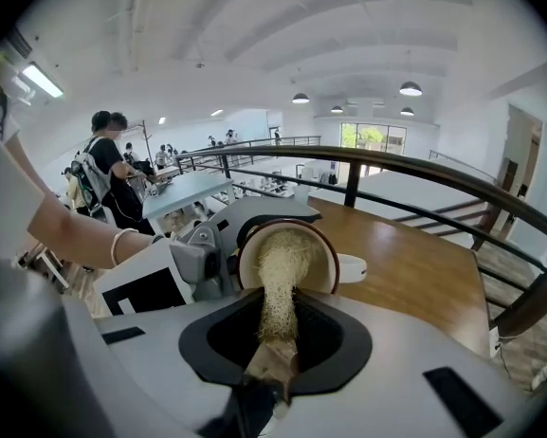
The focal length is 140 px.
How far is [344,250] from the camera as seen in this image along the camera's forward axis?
1.512ft

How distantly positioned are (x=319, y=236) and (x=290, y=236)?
24 millimetres

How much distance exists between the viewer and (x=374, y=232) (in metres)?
0.52

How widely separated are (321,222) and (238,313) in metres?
0.60

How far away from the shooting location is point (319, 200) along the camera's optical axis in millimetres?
812

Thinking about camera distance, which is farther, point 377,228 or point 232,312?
point 377,228

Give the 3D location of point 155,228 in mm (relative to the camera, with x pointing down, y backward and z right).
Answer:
(72, -965, -929)

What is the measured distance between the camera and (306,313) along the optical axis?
0.08 meters

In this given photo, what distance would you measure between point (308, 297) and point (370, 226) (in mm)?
623

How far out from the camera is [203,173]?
1738 millimetres

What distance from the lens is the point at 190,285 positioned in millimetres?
86

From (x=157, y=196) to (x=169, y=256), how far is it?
153.1 centimetres

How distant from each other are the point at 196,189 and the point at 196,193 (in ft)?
0.42

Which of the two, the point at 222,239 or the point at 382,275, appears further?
the point at 382,275

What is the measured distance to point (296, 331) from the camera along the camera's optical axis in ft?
0.28

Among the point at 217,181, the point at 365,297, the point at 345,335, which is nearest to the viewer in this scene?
the point at 345,335

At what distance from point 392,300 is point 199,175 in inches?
79.12

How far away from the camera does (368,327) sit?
0.165ft

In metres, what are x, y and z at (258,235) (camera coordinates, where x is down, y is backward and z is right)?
(0.013, -0.113, -0.012)

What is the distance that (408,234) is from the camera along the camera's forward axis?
0.48 metres

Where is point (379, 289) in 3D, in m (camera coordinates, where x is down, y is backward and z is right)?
(0.197, -0.315, 0.290)

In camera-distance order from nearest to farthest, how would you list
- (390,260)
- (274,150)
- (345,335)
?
(345,335), (390,260), (274,150)

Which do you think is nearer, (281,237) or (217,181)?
(281,237)
